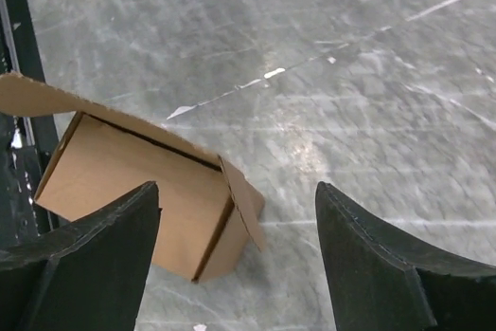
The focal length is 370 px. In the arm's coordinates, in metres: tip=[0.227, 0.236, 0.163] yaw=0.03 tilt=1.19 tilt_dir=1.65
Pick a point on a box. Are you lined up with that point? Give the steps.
Box: at (111, 151)
Spot straight below the gripper: (267, 228)
Error right in the image ≈ -0.083 m
Error up in the image ≈ 0.035 m
Image right, in the arm's axes = (cos(yaw), sin(yaw)) = (cos(0.03), sin(0.03)) = (1.000, 0.030)
Image up, in the arm's axes = (-sin(yaw), cos(yaw)) = (-0.030, 1.000)
Move = error right × image right + error up × image up = -0.083 × (1.000, 0.030) + 0.035 × (-0.030, 1.000) = (-0.084, 0.033) m
New position = tip + move = (0.227, 0.236) + (-0.084, 0.033) = (0.143, 0.269) m
Length of the move = √((-0.084)² + 0.033²) = 0.090 m
Lined up (within 0.02 m)? 0.090 ≥ 0.02, so no
